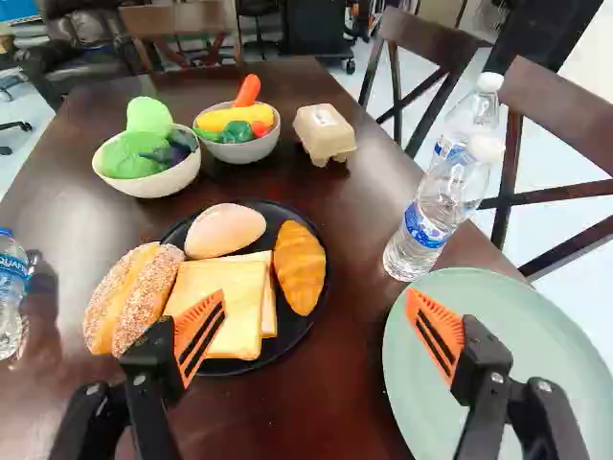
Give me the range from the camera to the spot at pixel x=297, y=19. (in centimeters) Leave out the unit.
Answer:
213
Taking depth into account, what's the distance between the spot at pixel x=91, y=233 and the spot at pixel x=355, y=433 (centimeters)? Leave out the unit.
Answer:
46
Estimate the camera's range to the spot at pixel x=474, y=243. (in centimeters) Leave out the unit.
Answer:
35
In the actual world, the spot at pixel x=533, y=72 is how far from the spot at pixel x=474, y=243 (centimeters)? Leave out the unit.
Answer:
38
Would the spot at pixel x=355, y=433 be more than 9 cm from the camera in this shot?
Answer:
Yes
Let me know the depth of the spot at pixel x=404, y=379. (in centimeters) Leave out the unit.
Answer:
24
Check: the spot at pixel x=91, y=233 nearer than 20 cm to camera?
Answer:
No
